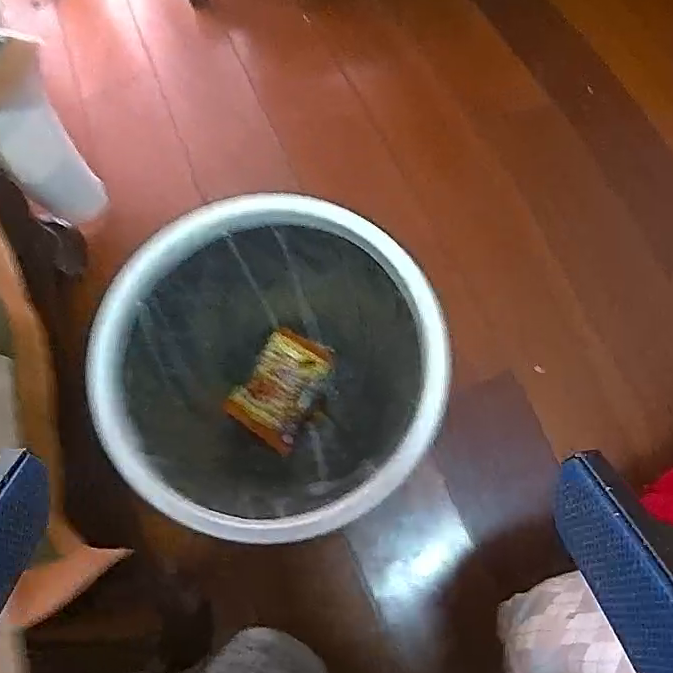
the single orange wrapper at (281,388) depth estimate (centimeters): 62.4
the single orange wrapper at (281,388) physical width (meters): 0.084
